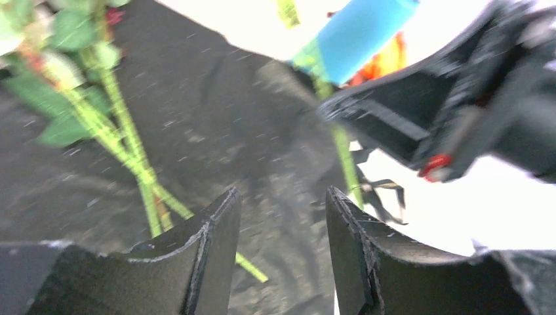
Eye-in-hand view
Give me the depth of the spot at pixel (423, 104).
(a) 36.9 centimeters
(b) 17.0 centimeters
(b)
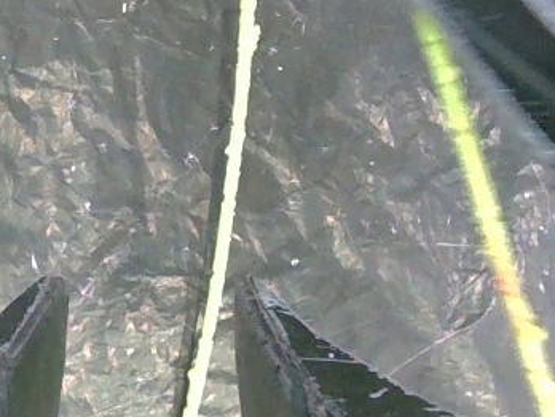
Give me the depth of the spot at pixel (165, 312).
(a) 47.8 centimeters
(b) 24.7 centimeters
(b)
